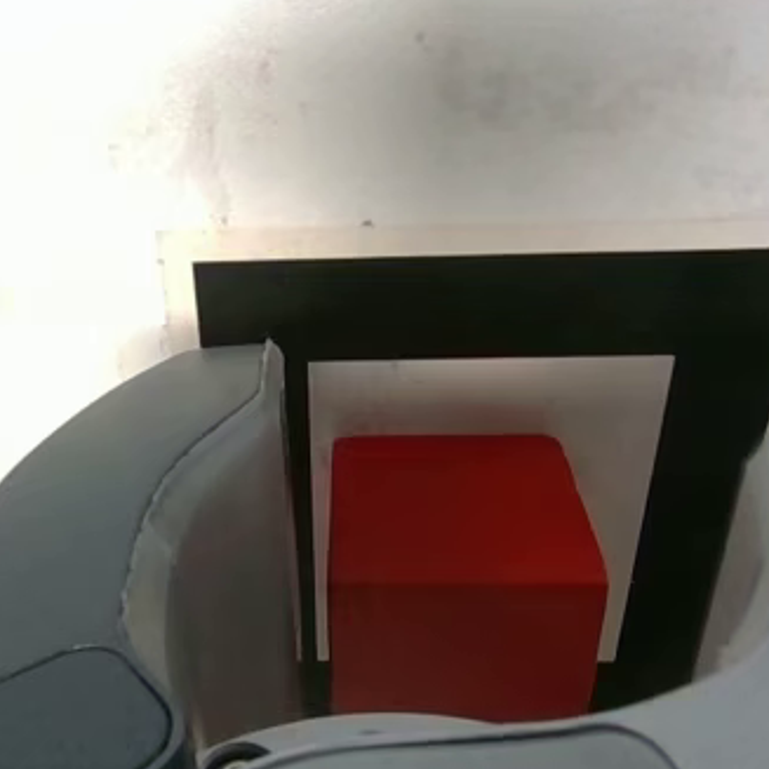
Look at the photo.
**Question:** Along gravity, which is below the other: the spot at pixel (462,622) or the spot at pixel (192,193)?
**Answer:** the spot at pixel (192,193)

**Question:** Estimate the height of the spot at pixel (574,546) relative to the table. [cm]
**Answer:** 3.6 cm

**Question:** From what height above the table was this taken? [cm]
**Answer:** 14.2 cm

